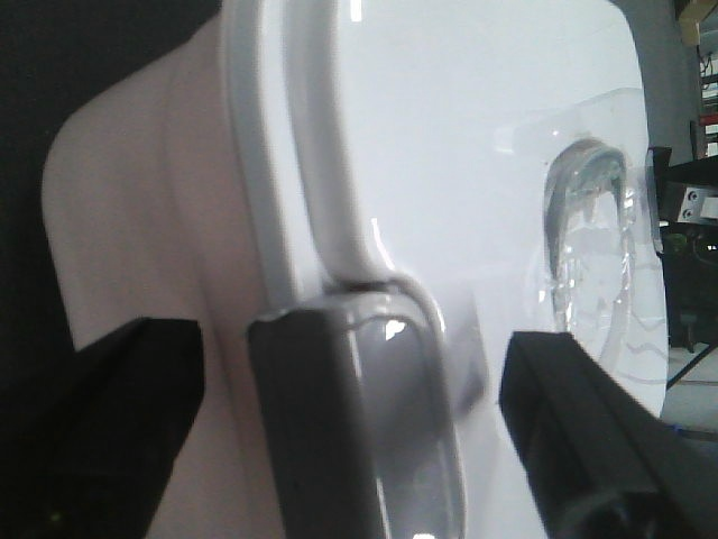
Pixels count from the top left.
If I drew a straight line from point (322, 310) to the grey latch located at (338, 417), how long would it be?
16mm.

If I drew a straight line from point (195, 284) to point (210, 275), how long would it be?
8mm.

If I drew a straight line from point (95, 299) to point (292, 308), how long would it be?
Options: 177mm | 125mm | 62mm | 88mm
88mm

